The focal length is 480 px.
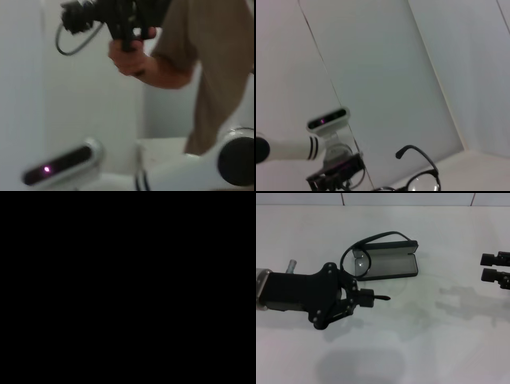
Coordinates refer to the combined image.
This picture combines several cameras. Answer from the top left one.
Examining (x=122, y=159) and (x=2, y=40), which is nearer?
(x=2, y=40)

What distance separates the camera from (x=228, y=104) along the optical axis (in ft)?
3.465

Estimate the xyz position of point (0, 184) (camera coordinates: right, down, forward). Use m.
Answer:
(-0.204, 0.143, 0.759)

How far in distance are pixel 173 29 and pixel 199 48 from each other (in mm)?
110

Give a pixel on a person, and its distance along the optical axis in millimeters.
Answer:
(221, 63), 1059 millimeters

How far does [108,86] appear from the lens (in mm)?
1869

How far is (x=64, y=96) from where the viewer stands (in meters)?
1.823

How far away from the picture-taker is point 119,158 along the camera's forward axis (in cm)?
183.2

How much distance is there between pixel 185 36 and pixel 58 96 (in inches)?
30.26

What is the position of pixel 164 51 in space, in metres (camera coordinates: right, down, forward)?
(0.093, -0.107, 1.212)

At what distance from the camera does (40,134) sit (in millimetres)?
776

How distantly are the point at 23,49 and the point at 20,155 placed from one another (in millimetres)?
173

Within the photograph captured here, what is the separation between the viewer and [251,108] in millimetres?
755

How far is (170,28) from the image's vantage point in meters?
1.185

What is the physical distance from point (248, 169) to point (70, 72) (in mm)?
1200

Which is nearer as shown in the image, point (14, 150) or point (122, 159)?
point (14, 150)

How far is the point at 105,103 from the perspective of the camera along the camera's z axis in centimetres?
185.8
